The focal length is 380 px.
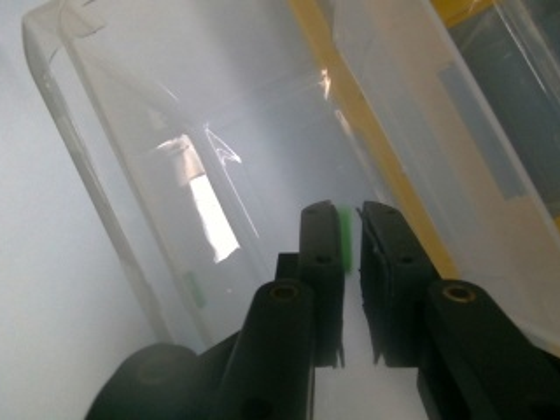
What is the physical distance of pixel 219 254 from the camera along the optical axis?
27.1cm

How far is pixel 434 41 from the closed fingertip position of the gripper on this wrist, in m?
0.085

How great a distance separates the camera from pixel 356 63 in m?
0.231

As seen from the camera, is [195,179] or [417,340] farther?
[195,179]

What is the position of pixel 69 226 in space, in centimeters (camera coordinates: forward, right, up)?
(28.0, -14.7, -1.2)

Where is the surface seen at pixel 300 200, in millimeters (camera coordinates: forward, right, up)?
(270, 15, 7)

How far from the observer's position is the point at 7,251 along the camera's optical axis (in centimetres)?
28.1

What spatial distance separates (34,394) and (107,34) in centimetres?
25.7

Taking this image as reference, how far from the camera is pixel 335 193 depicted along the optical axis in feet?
0.880

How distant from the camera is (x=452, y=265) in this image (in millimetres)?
228

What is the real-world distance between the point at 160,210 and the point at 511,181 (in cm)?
22.2

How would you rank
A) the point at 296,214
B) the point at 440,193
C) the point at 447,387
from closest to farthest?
the point at 447,387, the point at 440,193, the point at 296,214

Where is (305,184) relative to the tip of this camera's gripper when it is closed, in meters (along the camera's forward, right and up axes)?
(0.159, -0.001, 0.024)

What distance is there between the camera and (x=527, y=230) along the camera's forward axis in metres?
0.138

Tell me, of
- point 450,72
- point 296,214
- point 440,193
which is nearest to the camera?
point 450,72

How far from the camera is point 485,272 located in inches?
7.33

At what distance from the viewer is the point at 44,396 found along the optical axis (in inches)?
10.73

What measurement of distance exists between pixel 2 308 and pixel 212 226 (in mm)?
154

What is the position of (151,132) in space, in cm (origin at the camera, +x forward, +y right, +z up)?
(28.0, -9.1, 5.6)

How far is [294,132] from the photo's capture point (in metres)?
0.273

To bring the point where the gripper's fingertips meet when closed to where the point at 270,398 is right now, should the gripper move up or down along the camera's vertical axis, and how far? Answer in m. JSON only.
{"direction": "down", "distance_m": 0.017}

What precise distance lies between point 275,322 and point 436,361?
2.9 centimetres

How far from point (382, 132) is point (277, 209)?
0.089 m

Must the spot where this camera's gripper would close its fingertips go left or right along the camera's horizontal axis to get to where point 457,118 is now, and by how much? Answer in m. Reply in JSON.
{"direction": "right", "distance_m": 0.052}

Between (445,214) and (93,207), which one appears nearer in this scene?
(445,214)

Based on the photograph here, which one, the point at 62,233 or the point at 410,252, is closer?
the point at 410,252

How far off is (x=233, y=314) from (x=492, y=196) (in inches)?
7.31
